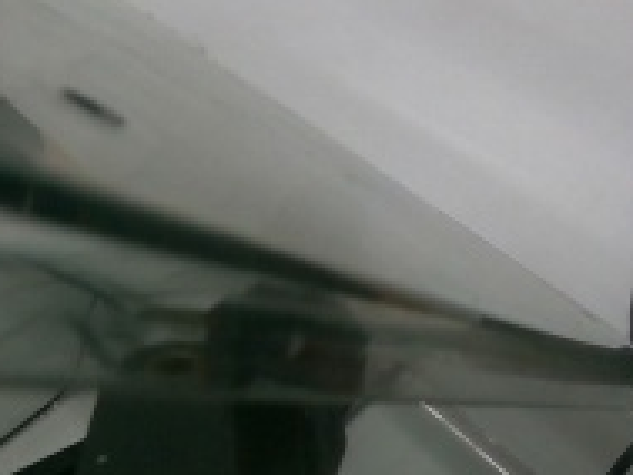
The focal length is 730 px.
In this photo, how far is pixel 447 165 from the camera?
0.738 ft

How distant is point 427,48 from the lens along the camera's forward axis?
267 mm

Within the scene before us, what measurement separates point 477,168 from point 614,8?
0.10 meters

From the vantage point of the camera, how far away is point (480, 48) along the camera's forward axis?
0.26 m

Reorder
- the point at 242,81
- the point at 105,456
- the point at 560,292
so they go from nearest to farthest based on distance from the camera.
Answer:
the point at 105,456
the point at 560,292
the point at 242,81

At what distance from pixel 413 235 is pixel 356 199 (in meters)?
0.02

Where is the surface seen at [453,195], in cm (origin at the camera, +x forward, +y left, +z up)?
(21.6, -4.2, 1.3)

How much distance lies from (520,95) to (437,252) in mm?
76

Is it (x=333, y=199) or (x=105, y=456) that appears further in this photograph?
(x=333, y=199)

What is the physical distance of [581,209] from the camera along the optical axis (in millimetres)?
203

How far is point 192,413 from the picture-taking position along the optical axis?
0.222 feet

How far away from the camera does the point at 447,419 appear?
167 mm

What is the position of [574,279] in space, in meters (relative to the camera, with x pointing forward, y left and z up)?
(0.188, -0.069, -0.011)

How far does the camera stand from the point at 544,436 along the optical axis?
0.523 feet

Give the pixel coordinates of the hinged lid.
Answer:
(51, 222)

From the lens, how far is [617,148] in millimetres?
215

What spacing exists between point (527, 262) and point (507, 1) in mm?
131

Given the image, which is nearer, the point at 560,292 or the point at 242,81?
the point at 560,292
